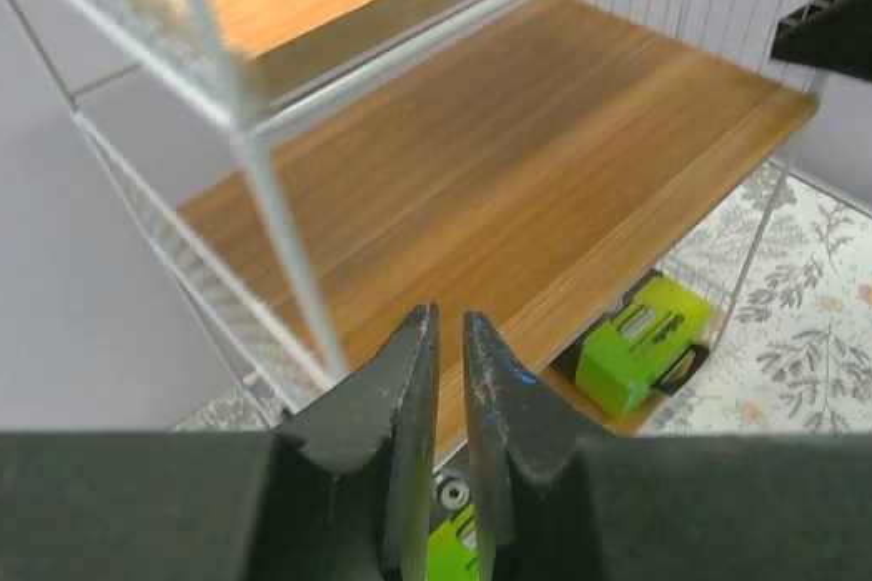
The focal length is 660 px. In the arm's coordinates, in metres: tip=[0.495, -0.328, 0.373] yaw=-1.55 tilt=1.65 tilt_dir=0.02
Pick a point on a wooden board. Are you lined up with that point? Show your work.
Wooden board: at (515, 178)
Going straight down, the gripper lands at: (466, 501)
Offset right in the image: about 0.024 m
Offset up in the image: about 0.152 m
Image right, in the arm's axes = (cos(yaw), sin(yaw)) = (cos(-1.55), sin(-1.55)) = (0.021, -1.000)
Image up, in the arm's axes = (-sin(yaw), cos(yaw)) = (1.000, 0.021)
Move = offset right * image right + offset up * image up = 0.024 * (0.021, -1.000) + 0.152 * (1.000, 0.021) = (0.153, -0.021) m
Goal = tip + move = (0.495, -0.328) + (0.153, -0.021) = (0.648, -0.349) m
Length of the move = sqrt(0.153^2 + (-0.021)^2) = 0.154 m
Lined up (within 0.02 m)? 0.154 >= 0.02, so no
